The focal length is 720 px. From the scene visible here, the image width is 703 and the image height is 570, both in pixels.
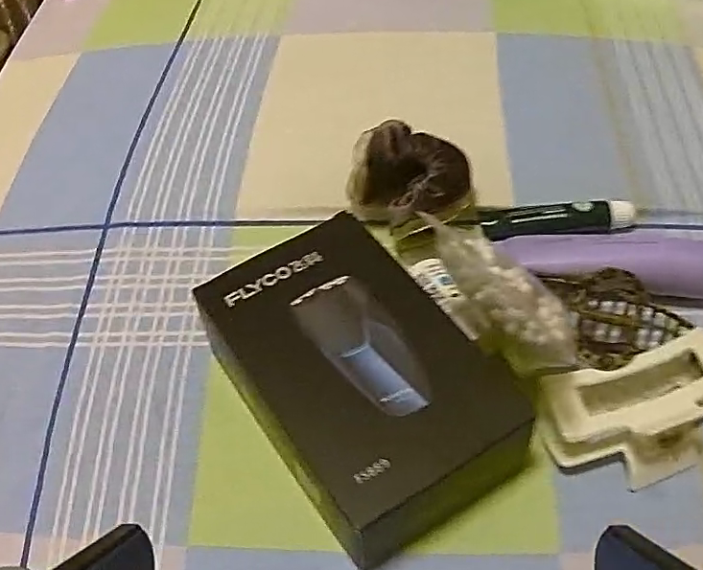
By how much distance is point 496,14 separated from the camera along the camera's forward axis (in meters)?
0.480

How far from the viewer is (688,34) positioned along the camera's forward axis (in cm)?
46.6

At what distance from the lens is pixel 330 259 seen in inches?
11.66

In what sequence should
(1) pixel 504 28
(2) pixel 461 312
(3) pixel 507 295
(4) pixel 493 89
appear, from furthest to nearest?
(1) pixel 504 28 > (4) pixel 493 89 > (2) pixel 461 312 > (3) pixel 507 295

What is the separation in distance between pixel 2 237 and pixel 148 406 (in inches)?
6.09

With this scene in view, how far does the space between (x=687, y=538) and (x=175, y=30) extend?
45.5 centimetres

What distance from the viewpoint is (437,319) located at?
0.274m

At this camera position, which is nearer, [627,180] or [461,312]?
[461,312]

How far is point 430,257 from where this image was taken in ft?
1.156

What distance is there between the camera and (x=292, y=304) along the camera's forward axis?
0.926 ft

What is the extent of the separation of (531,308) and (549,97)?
221mm

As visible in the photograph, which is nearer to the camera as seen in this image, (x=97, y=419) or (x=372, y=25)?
(x=97, y=419)

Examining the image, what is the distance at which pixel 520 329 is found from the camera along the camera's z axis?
25.0 cm

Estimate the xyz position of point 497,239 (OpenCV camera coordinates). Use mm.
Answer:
(74, -24, 358)

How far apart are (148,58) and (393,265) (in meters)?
0.279

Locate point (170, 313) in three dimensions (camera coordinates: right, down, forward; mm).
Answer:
(-88, 13, 339)

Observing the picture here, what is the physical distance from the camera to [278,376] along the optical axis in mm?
262

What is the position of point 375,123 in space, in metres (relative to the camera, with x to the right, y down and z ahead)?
(0.014, -0.095, 0.413)

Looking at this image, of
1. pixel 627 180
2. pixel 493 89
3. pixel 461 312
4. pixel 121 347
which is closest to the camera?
pixel 461 312

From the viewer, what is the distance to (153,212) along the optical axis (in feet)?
1.247

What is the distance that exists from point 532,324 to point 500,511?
0.259 feet

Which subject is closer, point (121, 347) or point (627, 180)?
point (121, 347)

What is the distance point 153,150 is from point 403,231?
0.555 feet
